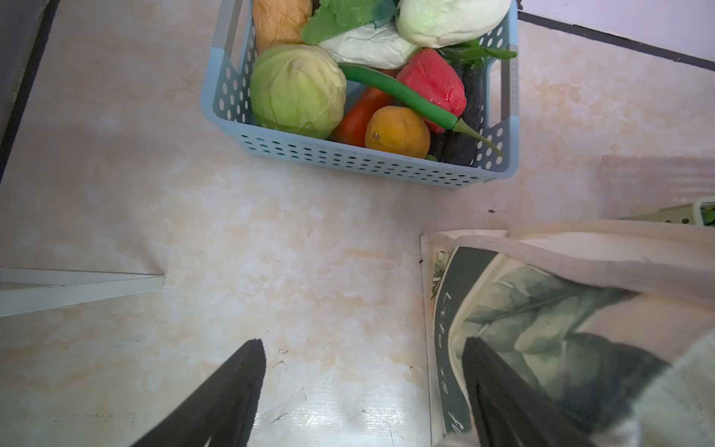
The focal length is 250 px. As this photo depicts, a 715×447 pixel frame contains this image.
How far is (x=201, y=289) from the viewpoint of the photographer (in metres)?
0.26

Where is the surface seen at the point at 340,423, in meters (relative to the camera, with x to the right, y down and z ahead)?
(-0.022, 0.206, 0.260)

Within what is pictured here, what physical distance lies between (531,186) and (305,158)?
306 millimetres

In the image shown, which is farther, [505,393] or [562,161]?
[562,161]

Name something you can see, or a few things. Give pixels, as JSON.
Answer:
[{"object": "perforated matt blue plastic basket", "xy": [349, 159]}]

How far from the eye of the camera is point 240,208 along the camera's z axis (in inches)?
10.89

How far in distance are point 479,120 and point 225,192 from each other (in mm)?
298

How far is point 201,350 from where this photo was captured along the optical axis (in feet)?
0.82

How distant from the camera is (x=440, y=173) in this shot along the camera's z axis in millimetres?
265

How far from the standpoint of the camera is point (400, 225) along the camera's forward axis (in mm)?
305

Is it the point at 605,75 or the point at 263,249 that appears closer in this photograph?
the point at 263,249

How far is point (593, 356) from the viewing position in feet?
0.30

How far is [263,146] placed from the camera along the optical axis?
0.25 meters

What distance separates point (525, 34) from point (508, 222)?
28.3 centimetres

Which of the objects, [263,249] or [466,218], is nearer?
[263,249]

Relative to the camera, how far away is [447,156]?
0.29 meters

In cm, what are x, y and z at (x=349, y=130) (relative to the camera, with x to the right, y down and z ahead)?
(-1.3, -8.3, 27.0)

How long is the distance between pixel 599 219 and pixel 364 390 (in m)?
0.39
